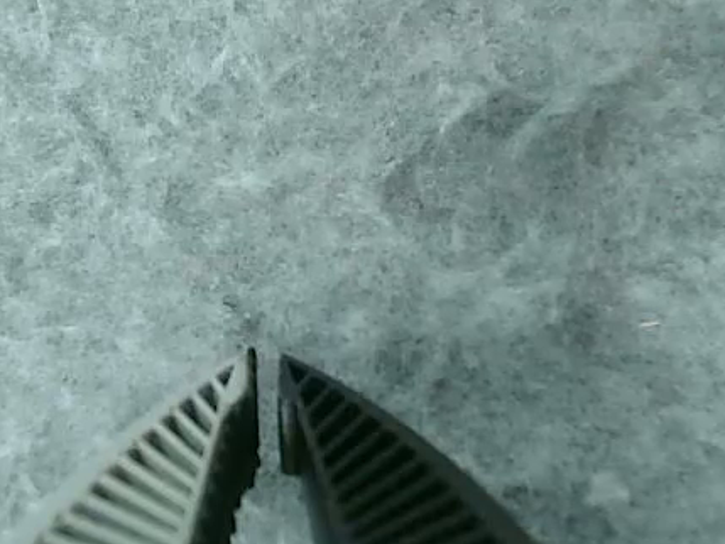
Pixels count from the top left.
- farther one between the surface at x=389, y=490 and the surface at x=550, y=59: surface at x=550, y=59
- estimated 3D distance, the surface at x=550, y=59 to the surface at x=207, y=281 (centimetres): 8.4
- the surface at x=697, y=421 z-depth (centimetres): 14.4
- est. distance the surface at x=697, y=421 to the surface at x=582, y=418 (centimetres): 2.1
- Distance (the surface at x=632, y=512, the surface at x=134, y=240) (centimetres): 10.9
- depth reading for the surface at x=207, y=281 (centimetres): 15.1
